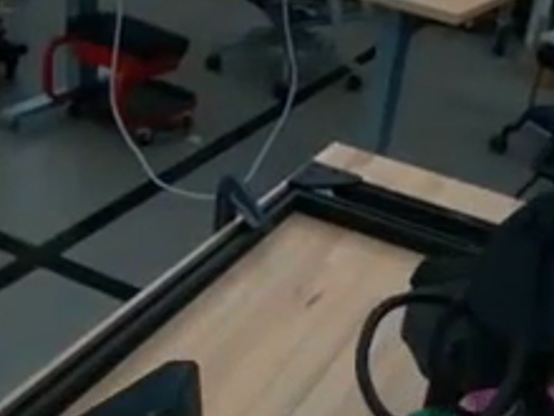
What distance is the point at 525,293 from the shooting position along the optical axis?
1.247 ft

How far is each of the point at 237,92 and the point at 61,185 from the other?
1079mm

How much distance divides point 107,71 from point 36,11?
41.86 inches

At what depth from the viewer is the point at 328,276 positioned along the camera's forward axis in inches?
28.87

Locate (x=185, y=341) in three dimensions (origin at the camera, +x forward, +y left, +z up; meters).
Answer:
(0.631, 0.069, -0.104)

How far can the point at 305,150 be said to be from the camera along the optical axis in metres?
3.041

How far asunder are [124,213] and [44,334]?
2.028 ft

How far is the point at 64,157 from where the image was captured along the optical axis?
2.753m

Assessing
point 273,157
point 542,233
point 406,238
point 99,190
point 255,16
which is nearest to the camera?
point 542,233

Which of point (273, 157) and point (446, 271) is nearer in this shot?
point (446, 271)

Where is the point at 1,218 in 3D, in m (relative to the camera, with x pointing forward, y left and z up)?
(2.388, 0.777, -0.033)

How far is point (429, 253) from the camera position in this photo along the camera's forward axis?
78.1 centimetres

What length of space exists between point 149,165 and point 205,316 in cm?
216.2

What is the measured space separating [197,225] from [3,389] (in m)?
0.861

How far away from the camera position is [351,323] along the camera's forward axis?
2.208ft

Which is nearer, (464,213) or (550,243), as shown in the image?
(550,243)

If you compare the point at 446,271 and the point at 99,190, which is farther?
the point at 99,190

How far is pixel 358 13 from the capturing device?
383.1cm

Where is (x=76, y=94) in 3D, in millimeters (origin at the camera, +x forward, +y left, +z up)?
(3036, 712, 402)

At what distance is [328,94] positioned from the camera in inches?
139.19

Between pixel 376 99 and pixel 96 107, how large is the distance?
1.127m

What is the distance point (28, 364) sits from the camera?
184.2 centimetres

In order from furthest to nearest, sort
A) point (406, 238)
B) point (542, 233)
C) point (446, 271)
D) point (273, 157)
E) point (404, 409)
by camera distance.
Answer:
1. point (273, 157)
2. point (406, 238)
3. point (404, 409)
4. point (446, 271)
5. point (542, 233)
